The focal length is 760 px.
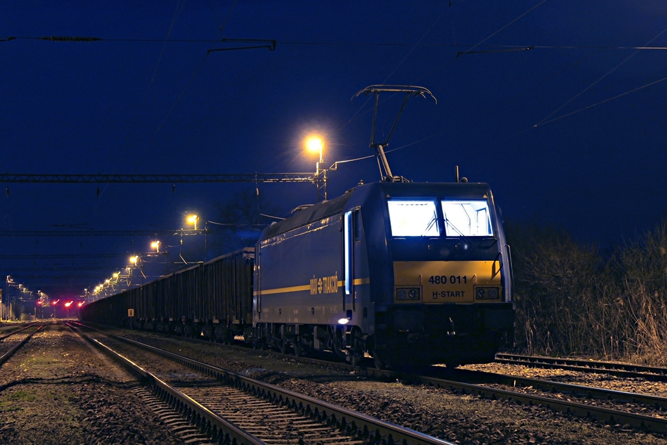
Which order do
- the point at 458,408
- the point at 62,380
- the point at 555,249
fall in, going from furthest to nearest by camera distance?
the point at 555,249
the point at 62,380
the point at 458,408

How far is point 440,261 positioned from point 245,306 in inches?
472

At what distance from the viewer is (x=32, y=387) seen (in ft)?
47.8

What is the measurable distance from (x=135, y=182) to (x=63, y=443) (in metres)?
25.5

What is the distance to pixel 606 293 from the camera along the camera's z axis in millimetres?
18969

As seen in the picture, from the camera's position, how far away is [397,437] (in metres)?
7.73

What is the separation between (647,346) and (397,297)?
21.8 ft

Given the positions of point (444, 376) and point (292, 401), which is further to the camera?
point (444, 376)

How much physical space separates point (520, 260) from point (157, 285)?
1097 inches

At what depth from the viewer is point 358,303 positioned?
44.1 feet

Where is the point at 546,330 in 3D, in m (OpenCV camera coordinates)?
(5.93, 3.00, 21.12)

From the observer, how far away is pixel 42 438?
8805mm

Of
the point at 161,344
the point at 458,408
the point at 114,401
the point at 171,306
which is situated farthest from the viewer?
the point at 171,306

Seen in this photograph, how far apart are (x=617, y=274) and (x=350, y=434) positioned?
44.4ft

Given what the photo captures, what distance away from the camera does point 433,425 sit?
337 inches

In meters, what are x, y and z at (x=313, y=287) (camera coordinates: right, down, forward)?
(-0.43, 1.40, 16.30)

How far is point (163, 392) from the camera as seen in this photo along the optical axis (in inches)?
506

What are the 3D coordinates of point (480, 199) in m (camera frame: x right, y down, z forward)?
(2.70, -0.42, 13.91)

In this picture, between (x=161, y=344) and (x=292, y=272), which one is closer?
(x=292, y=272)

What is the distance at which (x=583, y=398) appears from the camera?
1043cm

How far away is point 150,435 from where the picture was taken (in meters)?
8.79

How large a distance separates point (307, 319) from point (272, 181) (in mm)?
17092

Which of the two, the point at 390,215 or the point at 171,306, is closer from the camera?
the point at 390,215
